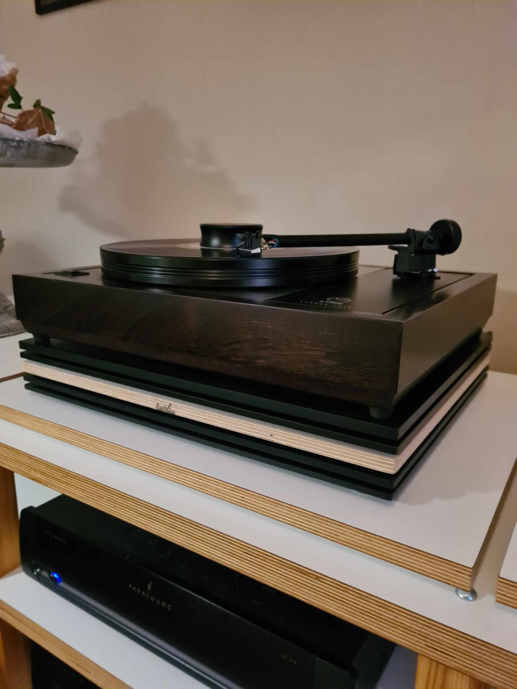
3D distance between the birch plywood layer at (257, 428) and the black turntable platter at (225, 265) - 18.9cm
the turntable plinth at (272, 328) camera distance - 69.6cm
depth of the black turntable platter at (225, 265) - 79.2cm
